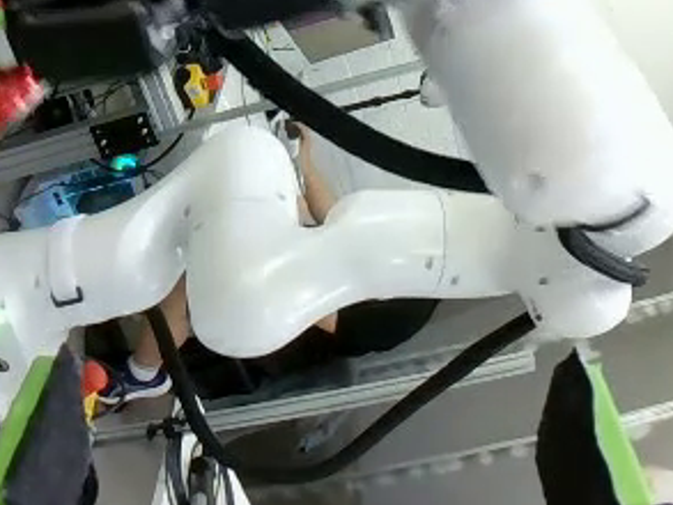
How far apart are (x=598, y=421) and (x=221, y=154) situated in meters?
0.711

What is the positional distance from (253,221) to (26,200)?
2.016m

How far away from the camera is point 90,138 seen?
1.993 metres

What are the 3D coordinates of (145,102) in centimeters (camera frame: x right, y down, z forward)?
(-45.1, -35.4, 191.9)

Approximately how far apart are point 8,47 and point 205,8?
0.273ft

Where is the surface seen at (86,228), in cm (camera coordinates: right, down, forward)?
(-25.2, -2.2, 81.9)

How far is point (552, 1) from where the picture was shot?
1.286 ft

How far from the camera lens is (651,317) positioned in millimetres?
3691

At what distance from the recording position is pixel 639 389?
3451 millimetres

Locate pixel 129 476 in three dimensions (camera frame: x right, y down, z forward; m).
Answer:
(-0.279, 0.313, 1.101)

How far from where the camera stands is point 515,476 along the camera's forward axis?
331.6 centimetres

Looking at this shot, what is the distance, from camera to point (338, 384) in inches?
113.26

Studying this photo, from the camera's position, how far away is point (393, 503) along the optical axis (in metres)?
3.363

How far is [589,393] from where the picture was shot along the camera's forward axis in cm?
13.0

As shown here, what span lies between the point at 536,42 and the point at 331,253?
400 mm

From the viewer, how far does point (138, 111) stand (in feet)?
6.474
